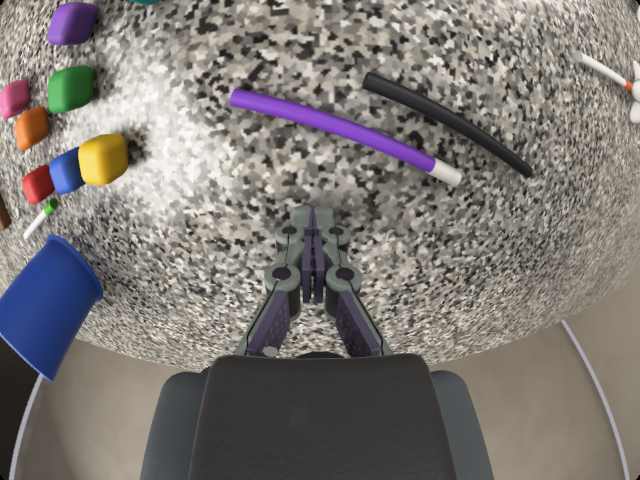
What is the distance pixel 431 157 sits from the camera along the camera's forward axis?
4.90 inches

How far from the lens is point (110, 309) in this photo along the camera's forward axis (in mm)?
219

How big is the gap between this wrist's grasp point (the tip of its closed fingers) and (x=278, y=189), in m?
0.04

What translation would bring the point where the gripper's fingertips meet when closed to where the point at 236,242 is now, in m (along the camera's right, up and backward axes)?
(-0.055, -0.005, -0.023)

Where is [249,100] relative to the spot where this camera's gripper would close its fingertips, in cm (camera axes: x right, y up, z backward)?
(-3.1, 6.6, 3.8)

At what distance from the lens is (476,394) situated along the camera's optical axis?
3.758ft

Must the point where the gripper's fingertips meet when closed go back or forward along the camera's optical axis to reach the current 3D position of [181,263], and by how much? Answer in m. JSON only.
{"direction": "forward", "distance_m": 0.034}

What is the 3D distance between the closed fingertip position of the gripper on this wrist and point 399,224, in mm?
63

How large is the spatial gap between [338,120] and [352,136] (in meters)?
0.01

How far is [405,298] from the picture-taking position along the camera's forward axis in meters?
0.20

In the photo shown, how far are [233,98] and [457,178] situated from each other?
0.14 metres

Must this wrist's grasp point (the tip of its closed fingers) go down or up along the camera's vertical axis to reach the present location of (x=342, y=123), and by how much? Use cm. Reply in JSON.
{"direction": "up", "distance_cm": 5.6}

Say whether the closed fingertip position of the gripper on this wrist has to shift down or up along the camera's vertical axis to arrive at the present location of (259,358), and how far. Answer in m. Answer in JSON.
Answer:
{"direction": "down", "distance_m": 0.019}

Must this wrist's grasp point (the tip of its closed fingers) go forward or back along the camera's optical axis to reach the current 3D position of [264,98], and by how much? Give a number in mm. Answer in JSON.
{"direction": "back", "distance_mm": 37}

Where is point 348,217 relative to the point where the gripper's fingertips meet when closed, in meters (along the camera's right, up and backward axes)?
(0.023, 0.012, -0.015)

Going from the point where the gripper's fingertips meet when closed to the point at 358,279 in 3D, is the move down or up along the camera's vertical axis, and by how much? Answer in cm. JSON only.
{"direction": "down", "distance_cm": 1.9}

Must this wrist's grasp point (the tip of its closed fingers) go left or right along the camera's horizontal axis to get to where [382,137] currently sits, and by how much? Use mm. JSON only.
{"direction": "right", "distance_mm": 38}

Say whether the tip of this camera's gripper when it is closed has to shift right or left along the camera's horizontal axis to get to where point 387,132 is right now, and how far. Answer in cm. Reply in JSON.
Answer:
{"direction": "right", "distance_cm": 4.3}

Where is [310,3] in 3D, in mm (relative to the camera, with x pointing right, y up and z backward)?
(-5, 120, -79)
